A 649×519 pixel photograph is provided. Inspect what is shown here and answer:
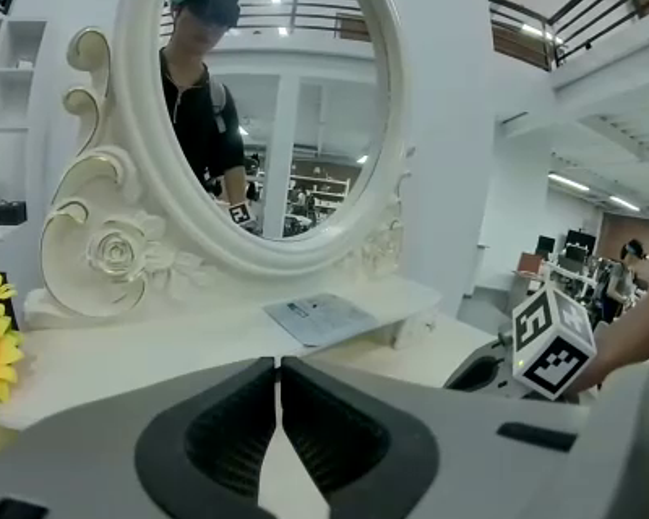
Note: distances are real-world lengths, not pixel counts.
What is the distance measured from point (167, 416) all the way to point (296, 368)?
0.052 metres

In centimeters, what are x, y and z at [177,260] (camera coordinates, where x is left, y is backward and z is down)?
(17.5, -26.0, 0.3)

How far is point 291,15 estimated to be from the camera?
2.176 metres

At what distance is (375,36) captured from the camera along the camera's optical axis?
424 millimetres

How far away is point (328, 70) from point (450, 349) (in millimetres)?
3031

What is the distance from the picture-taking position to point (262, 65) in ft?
7.562

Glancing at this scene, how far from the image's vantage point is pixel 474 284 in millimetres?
3624

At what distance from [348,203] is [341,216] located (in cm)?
3.7

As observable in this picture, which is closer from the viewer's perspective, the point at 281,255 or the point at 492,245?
the point at 281,255

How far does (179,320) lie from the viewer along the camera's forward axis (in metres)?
0.276

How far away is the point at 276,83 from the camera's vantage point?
7.993 ft

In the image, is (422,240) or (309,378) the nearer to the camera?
(309,378)

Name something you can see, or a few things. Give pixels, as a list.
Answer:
- oval mirror (124,124)

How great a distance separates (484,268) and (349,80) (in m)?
3.303

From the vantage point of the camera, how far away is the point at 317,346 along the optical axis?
0.303 m

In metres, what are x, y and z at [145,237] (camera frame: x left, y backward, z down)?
(0.193, -0.220, -0.022)

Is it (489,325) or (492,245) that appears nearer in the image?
(489,325)

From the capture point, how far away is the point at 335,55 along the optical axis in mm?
2329
